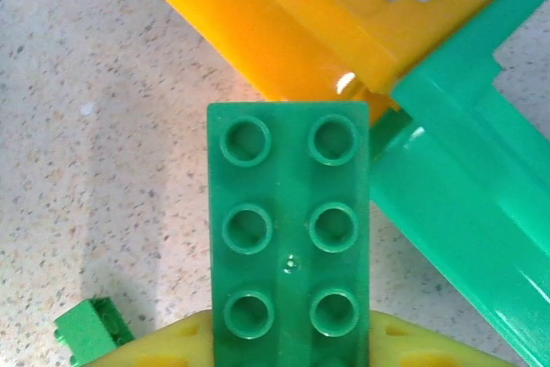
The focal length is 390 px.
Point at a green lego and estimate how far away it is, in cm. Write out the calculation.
Location: (289, 162)
Edges: (212, 261), (368, 259)
Apparent span = √((368 - 212)² + (261 - 259)²) = 156 px
True span ≈ 3.1 cm
Depth = focal length × true span / apparent span = 390 × 3.1 / 156 = 7.8 cm
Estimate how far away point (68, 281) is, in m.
0.231
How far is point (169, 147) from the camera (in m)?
0.253
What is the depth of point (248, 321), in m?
0.078
